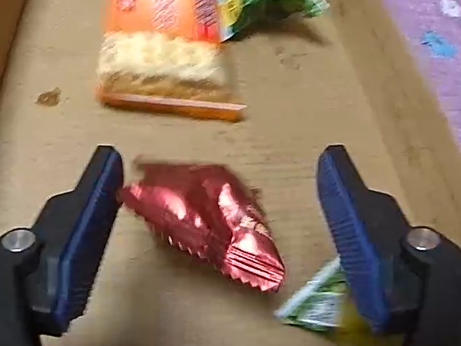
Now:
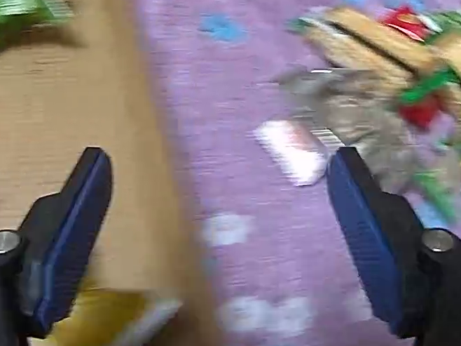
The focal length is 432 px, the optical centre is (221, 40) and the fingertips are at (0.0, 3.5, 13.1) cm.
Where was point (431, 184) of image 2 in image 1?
out of view
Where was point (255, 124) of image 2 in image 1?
out of view
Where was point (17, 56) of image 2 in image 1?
[262, 43]
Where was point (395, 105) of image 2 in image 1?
out of view
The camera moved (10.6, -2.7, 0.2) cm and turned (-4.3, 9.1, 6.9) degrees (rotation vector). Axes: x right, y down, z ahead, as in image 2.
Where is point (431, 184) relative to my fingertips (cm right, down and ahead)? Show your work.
In image 1: out of view, so can't triangulate
Estimated depth ≈ 21.8 cm
Right of the camera ≈ 12.2 cm
Down from the camera ≈ 8.3 cm
From the fingertips = (right, down, depth) - fingertips = (12.2, 8.3, 21.8) - (0.0, 3.5, 13.1) = (12.2, 4.8, 8.7) cm
Between the fingers? no
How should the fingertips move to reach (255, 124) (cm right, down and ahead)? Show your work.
In image 1: out of view, so can't triangulate
Estimated depth ≈ 24.7 cm
Right of the camera = (x - centre x) × depth / focal length = (255 - 221) × 24.7 / 432 = 1.9 cm
Down from the camera = (y - centre y) × depth / focal length = (124 - 40) × 24.7 / 432 = 4.8 cm
From the fingertips = (right, down, depth) - fingertips = (1.9, 4.8, 24.7) - (0.0, 3.5, 13.1) = (1.9, 1.3, 11.6) cm
Between the fingers? no
